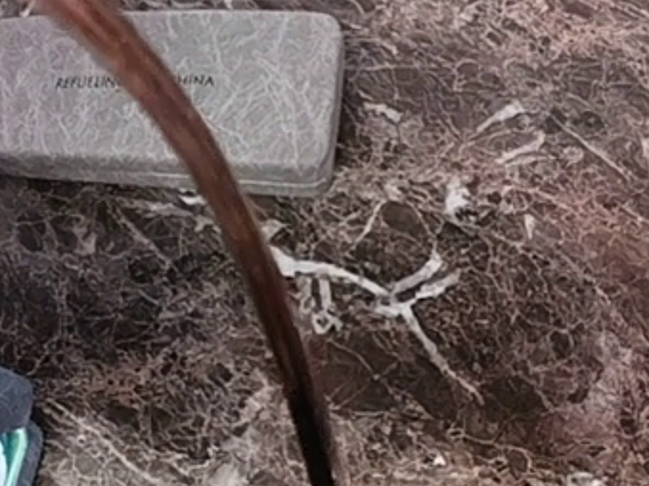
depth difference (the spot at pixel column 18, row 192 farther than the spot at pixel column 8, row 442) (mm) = 42
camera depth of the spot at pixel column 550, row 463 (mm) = 223
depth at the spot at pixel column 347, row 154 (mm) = 261
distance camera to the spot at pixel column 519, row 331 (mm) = 237
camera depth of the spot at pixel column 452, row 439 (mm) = 229
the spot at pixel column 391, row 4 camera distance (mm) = 279
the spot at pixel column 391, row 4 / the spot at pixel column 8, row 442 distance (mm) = 245
